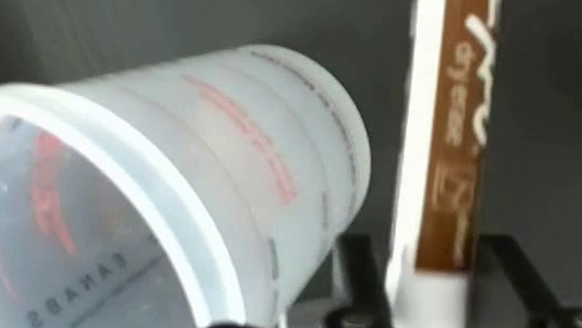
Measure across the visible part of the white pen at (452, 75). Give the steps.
True size ≈ 1.6 cm
Endpoints: (409, 71), (493, 79)
Apparent size = √((493 - 409)² + (79 - 71)²) = 84 px
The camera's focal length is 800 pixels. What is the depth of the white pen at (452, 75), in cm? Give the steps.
Depth = focal length · true size / apparent size = 800 · 1.6 / 84 = 15.2 cm
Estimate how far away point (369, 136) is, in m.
0.24
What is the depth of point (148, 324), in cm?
21.0
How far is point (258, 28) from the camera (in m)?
0.24
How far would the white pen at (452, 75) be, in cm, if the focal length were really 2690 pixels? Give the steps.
Depth = focal length · true size / apparent size = 2690 · 1.6 / 84 = 51.2 cm
